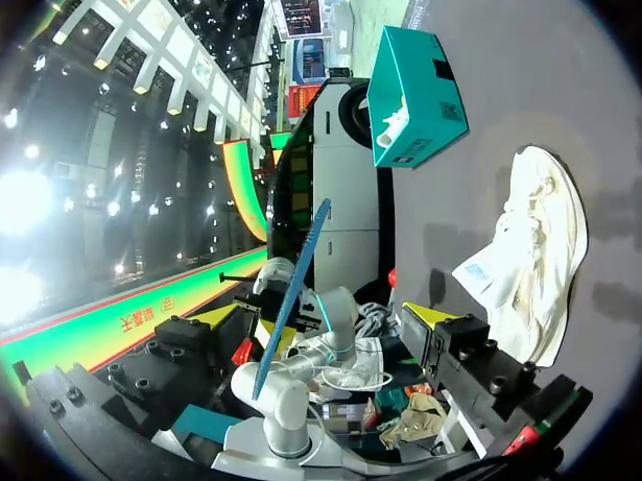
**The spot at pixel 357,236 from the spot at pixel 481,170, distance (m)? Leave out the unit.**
2.35

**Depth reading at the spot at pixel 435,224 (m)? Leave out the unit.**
0.56

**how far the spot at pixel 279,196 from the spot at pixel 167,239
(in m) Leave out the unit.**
3.94

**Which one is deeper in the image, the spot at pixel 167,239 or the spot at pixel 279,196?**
spot at pixel 167,239

